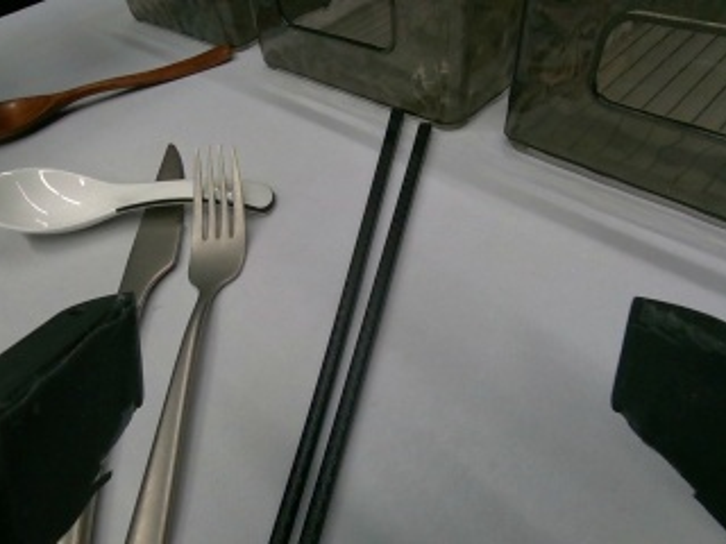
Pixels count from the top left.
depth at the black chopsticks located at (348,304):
17 cm
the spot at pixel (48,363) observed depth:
6 cm
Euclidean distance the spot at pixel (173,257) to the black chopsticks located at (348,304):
8 cm
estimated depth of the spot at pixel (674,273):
17 cm
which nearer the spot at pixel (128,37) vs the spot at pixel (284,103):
the spot at pixel (284,103)
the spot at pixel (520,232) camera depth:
19 cm
